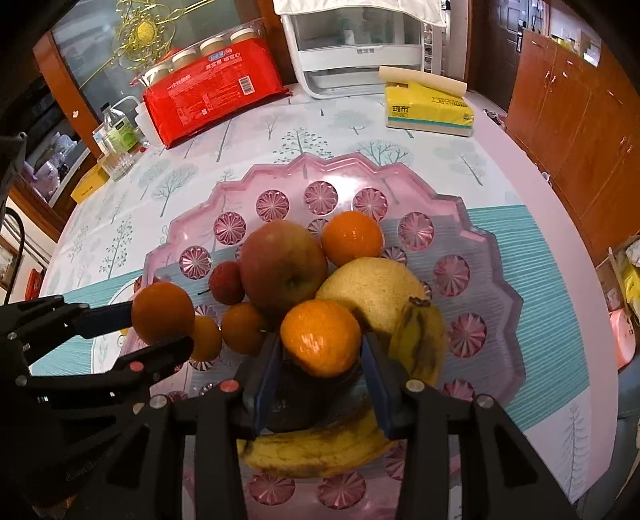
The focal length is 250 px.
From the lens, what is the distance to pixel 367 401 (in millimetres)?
116

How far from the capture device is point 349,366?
0.111m

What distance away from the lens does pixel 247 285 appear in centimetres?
16.8

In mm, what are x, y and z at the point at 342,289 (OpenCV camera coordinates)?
(12, 8, 141)

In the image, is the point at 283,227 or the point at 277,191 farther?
the point at 277,191

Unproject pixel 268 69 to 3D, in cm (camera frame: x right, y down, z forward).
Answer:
(-10.9, -42.9, 36.6)

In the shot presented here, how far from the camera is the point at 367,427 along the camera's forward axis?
10.4 cm

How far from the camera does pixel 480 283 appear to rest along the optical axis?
0.133 m

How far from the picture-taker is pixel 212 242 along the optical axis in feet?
0.656

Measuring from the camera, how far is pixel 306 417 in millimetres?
123

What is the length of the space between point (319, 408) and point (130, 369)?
0.103 metres

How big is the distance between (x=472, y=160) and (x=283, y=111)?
1.147 feet

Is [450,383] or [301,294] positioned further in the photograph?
[301,294]

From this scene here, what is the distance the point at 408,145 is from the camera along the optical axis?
11.40 inches

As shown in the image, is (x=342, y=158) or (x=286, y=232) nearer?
(x=286, y=232)

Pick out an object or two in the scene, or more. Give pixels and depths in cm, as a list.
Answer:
- pear (372,285): 13.2 cm
- banana (320,448): 10.4 cm
- tangerine (320,338): 10.7 cm
- dark avocado (304,404): 12.4 cm

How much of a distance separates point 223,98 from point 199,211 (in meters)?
0.366

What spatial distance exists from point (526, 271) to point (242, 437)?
270 millimetres
